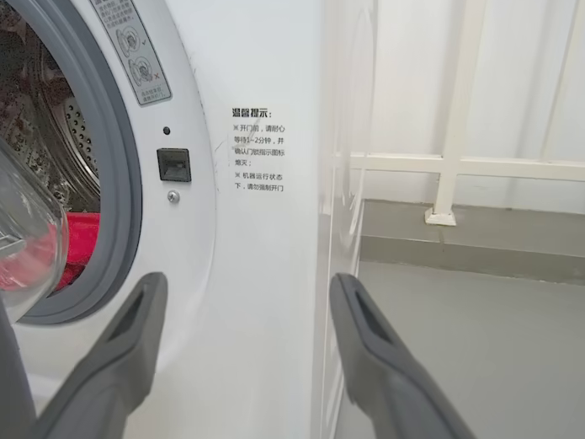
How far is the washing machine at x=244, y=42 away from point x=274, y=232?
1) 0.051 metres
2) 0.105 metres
2
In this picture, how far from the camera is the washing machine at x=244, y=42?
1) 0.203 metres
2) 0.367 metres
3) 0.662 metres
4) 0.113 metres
1
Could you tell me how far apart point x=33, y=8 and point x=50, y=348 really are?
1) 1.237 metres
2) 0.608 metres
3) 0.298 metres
3
